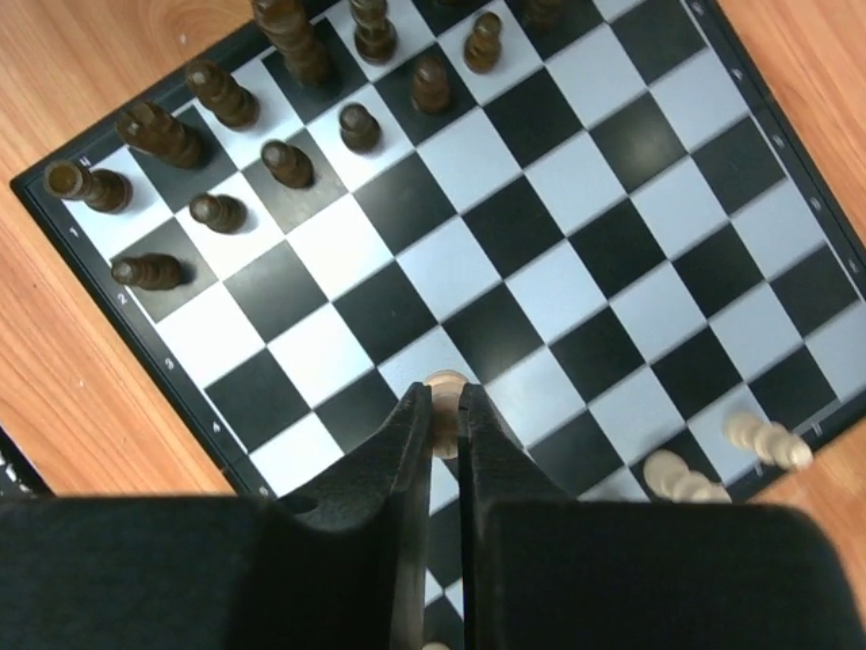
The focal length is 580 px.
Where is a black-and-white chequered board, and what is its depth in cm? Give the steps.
Pixel: (583, 243)
Edges: (61, 249), (861, 249)
Size in the image = 861 - 61 = 800 px
True size ≈ 33.1 cm
Depth = focal length · true size / size in the image = 580 · 33.1 / 800 = 24.0 cm
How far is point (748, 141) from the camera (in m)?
0.244
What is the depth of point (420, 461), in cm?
9.5
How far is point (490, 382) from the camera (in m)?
0.242
